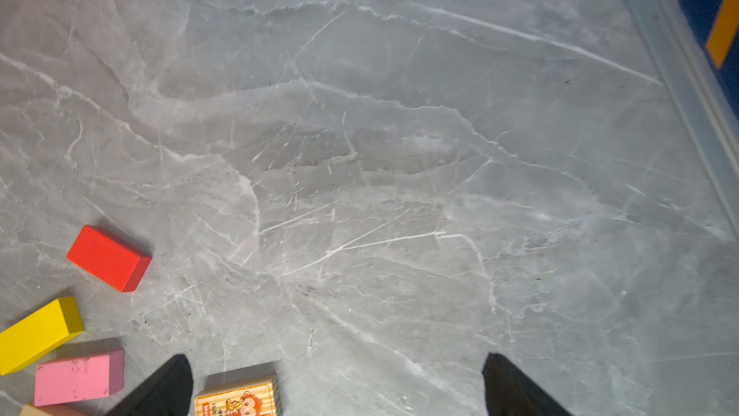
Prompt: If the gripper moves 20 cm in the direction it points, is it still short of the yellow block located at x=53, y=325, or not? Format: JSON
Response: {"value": false}

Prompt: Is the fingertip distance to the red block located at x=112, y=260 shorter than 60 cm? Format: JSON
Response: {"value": true}

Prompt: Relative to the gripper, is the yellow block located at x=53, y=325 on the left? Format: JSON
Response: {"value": true}

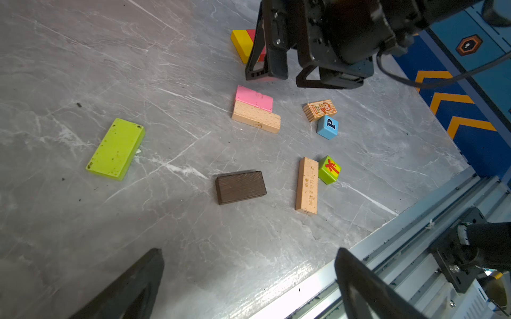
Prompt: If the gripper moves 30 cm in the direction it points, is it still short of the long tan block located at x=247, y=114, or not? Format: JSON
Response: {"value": false}

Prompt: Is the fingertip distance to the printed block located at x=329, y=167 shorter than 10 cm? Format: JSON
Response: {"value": false}

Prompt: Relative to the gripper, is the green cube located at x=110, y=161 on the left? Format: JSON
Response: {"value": true}

